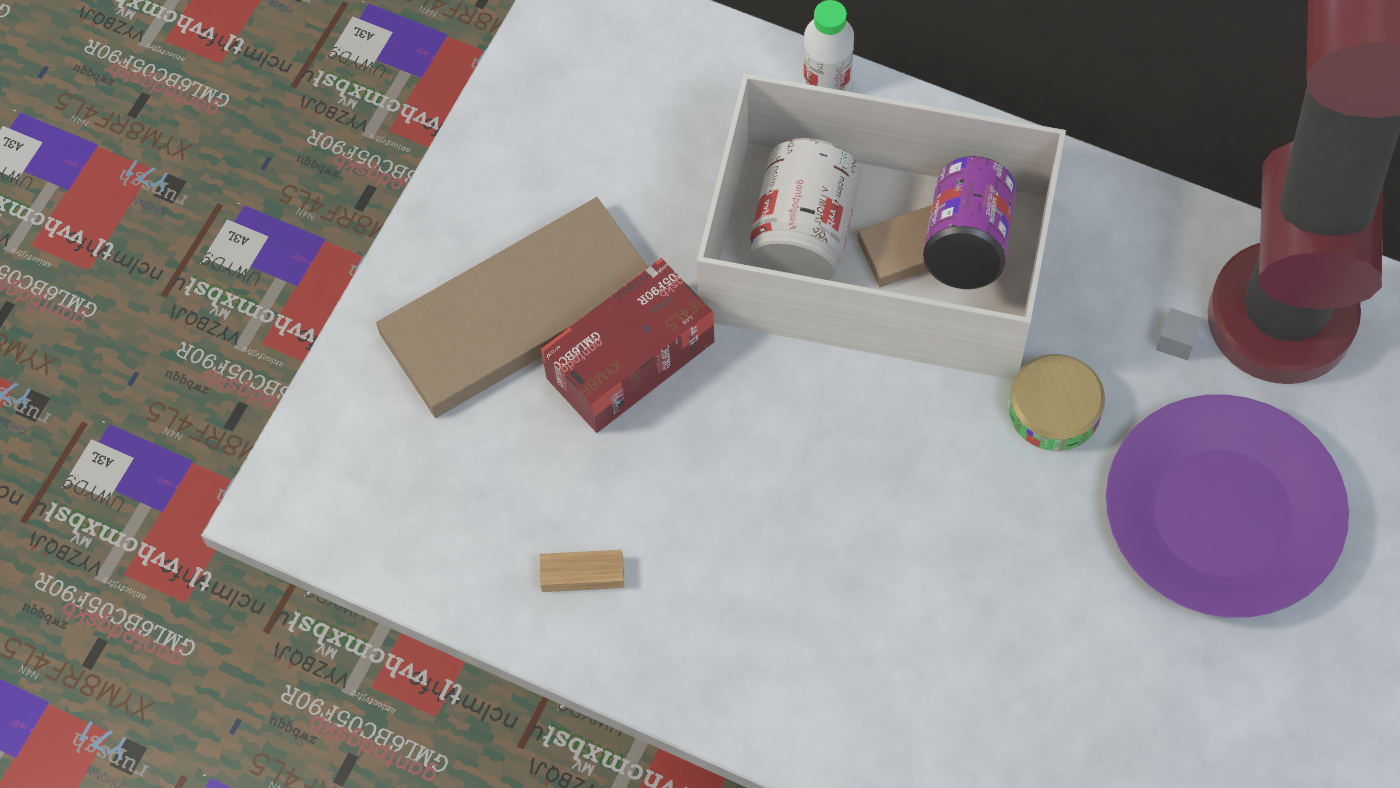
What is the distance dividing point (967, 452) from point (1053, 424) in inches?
3.29

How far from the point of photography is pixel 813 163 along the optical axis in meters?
2.255

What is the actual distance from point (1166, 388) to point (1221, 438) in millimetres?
70

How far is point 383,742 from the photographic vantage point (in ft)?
9.845

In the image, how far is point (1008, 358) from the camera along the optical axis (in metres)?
2.221

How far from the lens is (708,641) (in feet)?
7.082

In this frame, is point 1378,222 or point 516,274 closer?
point 1378,222

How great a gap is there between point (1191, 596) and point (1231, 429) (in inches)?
6.73

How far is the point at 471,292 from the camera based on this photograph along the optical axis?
227.8 cm

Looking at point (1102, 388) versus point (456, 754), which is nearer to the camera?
point (1102, 388)

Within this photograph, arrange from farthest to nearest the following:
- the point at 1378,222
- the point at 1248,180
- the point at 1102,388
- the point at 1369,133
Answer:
the point at 1248,180
the point at 1102,388
the point at 1378,222
the point at 1369,133

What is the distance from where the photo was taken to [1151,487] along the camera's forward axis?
2.204 metres

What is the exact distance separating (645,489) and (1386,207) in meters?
1.079

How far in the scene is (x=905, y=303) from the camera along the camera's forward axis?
2.168 m

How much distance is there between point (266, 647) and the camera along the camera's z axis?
3.056 metres

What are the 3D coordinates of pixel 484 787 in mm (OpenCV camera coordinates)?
(-262, 478, 2974)

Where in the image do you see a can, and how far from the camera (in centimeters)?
[1056, 402], 220.9 centimeters

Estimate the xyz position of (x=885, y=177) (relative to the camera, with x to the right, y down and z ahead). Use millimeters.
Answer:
(178, -208, 2347)
